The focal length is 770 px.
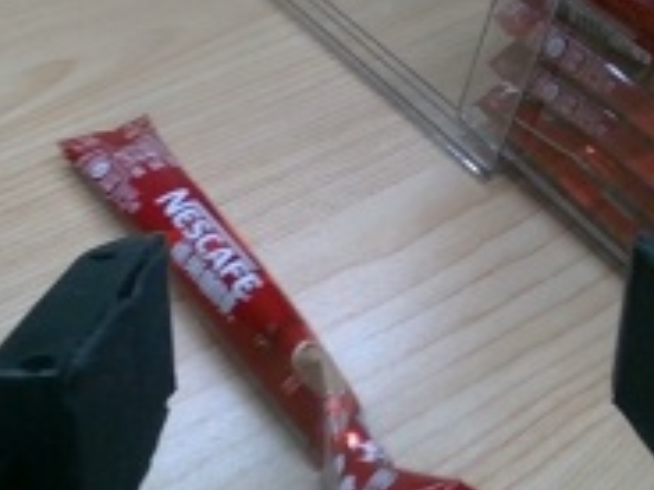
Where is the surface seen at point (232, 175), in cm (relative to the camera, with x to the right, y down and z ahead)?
(-2.6, -1.9, 21.6)

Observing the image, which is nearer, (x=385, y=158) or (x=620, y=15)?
(x=620, y=15)

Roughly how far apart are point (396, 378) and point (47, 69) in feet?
0.466

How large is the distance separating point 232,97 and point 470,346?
0.347 ft

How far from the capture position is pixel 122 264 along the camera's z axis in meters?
0.091

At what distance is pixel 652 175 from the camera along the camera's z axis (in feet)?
0.620

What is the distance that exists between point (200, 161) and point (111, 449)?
0.148 metres

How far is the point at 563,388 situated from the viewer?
0.187 m

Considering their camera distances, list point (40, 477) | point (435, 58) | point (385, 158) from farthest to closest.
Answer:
point (435, 58), point (385, 158), point (40, 477)

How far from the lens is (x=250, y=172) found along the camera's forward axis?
0.218m

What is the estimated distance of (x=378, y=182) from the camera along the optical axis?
0.222 meters

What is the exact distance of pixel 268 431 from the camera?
6.64 inches

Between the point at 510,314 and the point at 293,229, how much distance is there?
0.199ft

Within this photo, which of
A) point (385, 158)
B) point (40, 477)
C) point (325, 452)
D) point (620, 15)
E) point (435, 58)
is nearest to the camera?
point (40, 477)

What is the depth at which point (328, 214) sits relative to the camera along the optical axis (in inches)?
8.33

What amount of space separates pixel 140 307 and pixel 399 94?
0.170 m

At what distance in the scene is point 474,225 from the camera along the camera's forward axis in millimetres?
217

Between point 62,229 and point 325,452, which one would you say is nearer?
point 325,452

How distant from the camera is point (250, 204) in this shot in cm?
21.0

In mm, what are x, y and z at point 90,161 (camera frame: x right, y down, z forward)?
(-62, -22, 200)

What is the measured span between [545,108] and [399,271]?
5.9 centimetres

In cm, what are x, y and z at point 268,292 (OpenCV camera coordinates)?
(-1.3, 1.1, 17.0)

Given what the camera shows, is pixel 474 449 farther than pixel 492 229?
No
